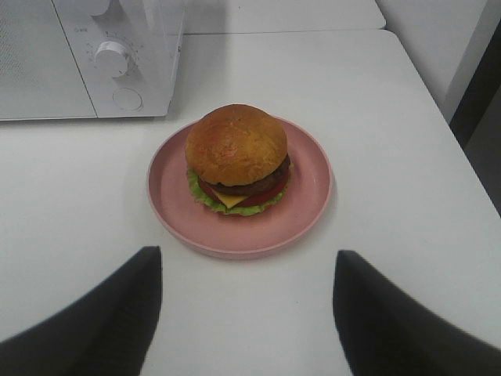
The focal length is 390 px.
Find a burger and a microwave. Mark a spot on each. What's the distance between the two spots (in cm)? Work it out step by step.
Burger: at (236, 148), depth: about 36.7 cm
Microwave: at (79, 58), depth: about 45.3 cm
Difference in the image plane: about 21.3 cm
Depth difference = 45.3 - 36.7 = 8.6 cm
Distance = sqrt(difference in the image plane^2 + depth difference^2) = sqrt(21.3^2 + 8.6^2) = 23.0 cm
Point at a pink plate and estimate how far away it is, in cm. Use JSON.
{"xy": [227, 236], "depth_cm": 40.4}
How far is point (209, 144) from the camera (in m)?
0.374
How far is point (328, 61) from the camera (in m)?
0.620
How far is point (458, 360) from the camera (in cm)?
6.8
